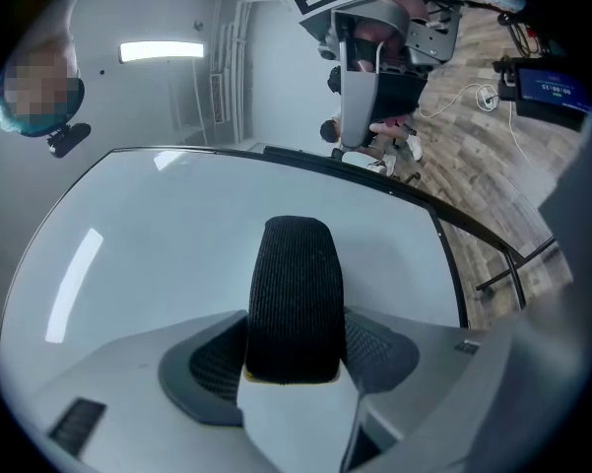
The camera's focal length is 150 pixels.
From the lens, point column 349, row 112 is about 0.110m away.
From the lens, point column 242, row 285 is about 0.111m away.
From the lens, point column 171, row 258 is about 0.113m away.
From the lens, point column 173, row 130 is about 1.738m away.
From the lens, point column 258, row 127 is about 2.747m away.
